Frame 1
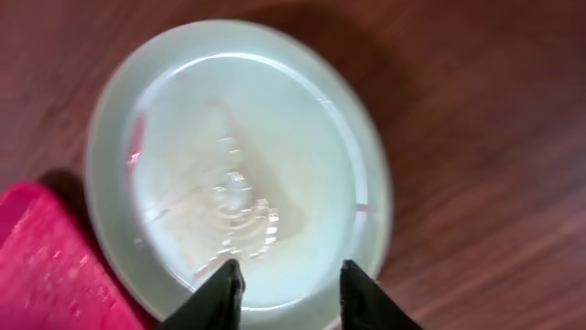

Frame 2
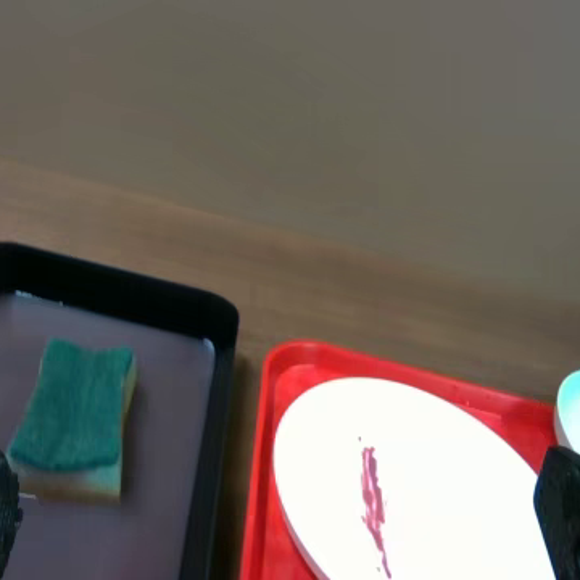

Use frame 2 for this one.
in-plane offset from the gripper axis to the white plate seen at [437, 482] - Right 10 centimeters, down 19 centimeters
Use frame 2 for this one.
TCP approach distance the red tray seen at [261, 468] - 15 centimeters
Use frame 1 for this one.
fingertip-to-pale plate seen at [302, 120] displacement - Right 1 centimeter, up 2 centimeters, forward 9 centimeters
